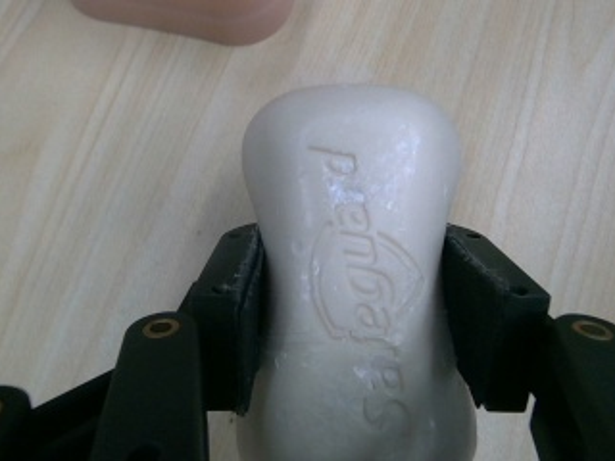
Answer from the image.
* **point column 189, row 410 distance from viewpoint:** 51 mm
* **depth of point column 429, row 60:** 148 mm
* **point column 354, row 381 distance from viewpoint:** 69 mm
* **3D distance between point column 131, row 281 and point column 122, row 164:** 40 mm
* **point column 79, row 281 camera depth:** 135 mm
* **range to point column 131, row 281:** 135 mm
